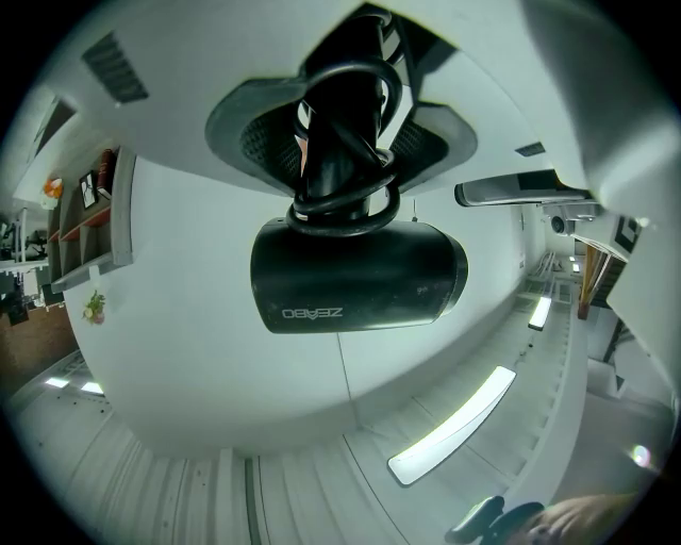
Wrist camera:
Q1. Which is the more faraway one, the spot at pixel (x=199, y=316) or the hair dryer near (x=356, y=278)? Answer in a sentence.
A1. When the spot at pixel (x=199, y=316) and the hair dryer near (x=356, y=278) are compared by camera distance, the farther is the spot at pixel (x=199, y=316).

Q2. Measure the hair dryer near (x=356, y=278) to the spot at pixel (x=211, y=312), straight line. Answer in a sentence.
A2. The Euclidean distance from the hair dryer near (x=356, y=278) to the spot at pixel (x=211, y=312) measures 0.845 m.

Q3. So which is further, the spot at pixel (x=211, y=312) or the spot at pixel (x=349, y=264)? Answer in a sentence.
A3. Between the spot at pixel (x=211, y=312) and the spot at pixel (x=349, y=264), the greater distance from the camera belongs to the spot at pixel (x=211, y=312).

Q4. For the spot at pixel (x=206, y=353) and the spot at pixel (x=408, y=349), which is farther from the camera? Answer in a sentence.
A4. Between the spot at pixel (x=206, y=353) and the spot at pixel (x=408, y=349), the object deeper in the scene is the spot at pixel (x=408, y=349).

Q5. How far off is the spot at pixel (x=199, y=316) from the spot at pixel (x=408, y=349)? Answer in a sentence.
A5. The distance of the spot at pixel (x=408, y=349) from the spot at pixel (x=199, y=316) is about 1.322 m.

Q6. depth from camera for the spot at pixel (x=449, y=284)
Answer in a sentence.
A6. Relative to the camera, the spot at pixel (x=449, y=284) sits at a depth of 0.091 m.

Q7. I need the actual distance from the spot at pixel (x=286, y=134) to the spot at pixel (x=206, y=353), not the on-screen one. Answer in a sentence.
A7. The distance from the spot at pixel (x=286, y=134) to the spot at pixel (x=206, y=353) is 0.984 m.

